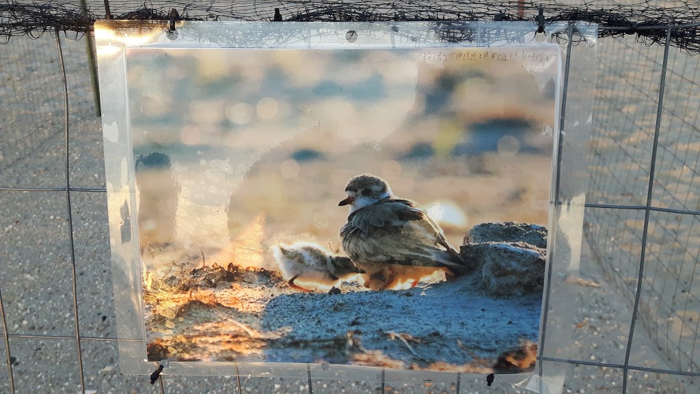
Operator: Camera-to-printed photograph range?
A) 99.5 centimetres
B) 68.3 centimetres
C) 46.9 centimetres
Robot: C
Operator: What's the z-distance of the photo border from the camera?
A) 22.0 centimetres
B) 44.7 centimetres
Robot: B
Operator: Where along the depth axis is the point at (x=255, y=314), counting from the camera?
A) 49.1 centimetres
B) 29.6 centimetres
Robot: A
